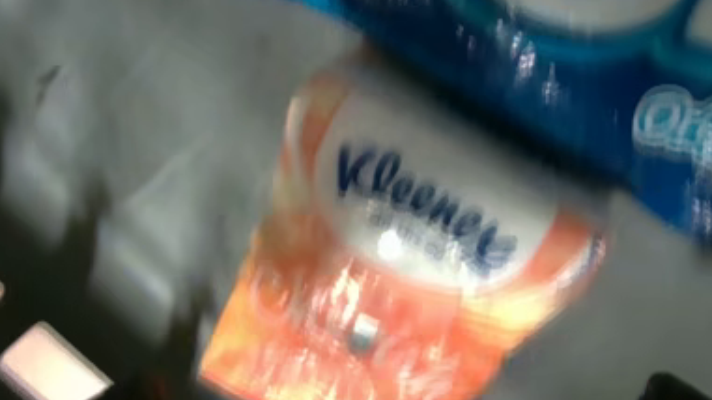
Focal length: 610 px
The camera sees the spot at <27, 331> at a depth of 14.6 centimetres.
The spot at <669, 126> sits 8.7 centimetres from the camera.
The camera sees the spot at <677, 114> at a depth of 8.5 centimetres.
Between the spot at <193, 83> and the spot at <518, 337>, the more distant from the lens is the spot at <193, 83>.
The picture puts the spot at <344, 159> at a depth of 9.3 centimetres.
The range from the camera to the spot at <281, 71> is 12.1 centimetres.
